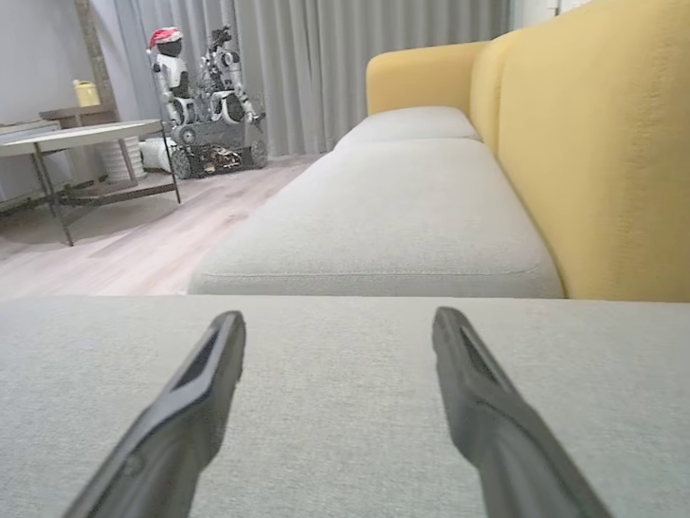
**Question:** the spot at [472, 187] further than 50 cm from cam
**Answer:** Yes

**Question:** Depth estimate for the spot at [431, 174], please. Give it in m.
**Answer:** 1.040 m

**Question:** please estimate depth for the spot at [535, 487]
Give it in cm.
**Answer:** 6.4 cm

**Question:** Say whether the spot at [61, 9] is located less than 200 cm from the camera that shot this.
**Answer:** No

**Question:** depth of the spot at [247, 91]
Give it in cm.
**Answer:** 382.4 cm

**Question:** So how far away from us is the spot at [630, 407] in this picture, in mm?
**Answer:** 292 mm

